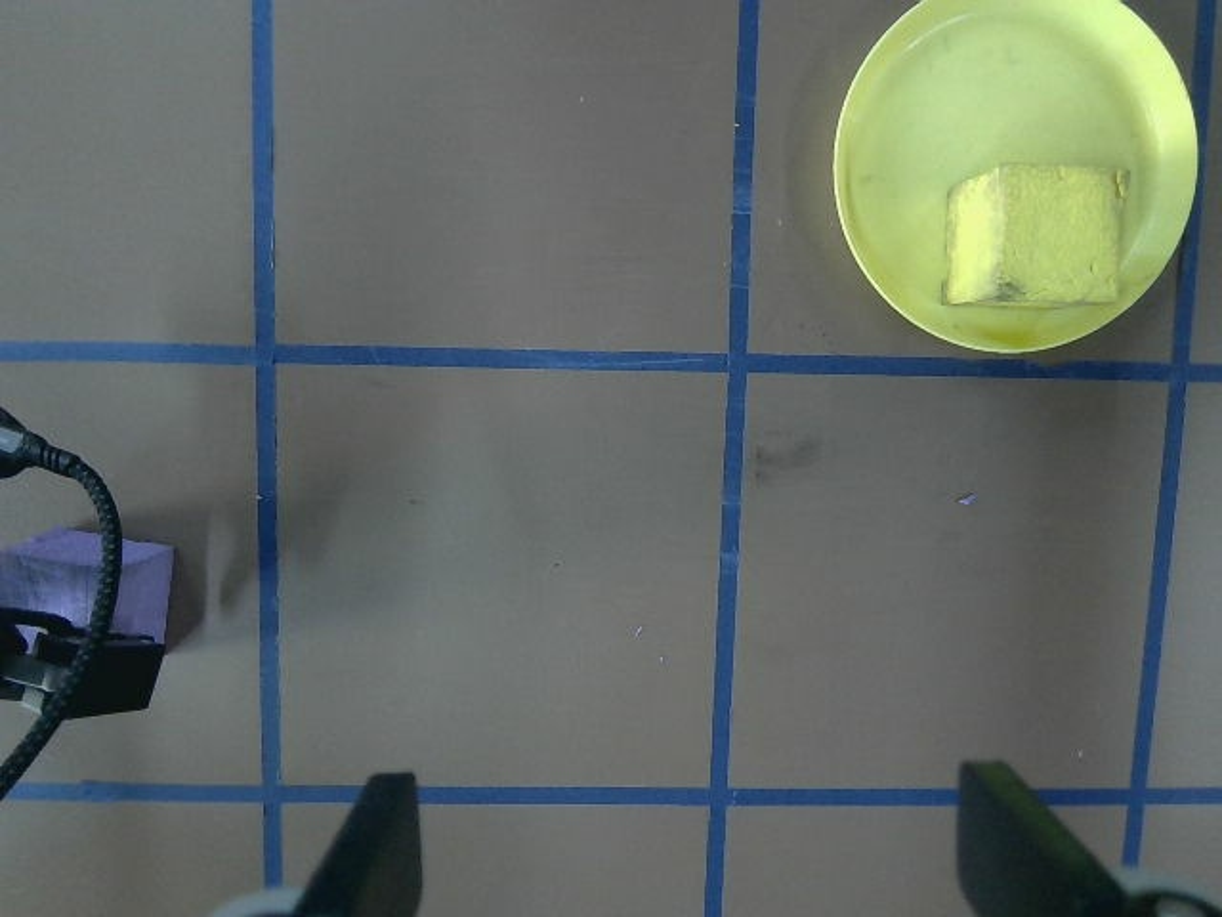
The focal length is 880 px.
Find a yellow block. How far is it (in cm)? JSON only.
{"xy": [1037, 234], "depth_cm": 40.7}
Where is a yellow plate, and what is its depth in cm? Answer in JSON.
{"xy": [898, 151], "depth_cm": 45.0}
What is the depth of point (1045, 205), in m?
0.406
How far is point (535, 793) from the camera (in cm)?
48.7
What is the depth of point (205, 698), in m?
0.474
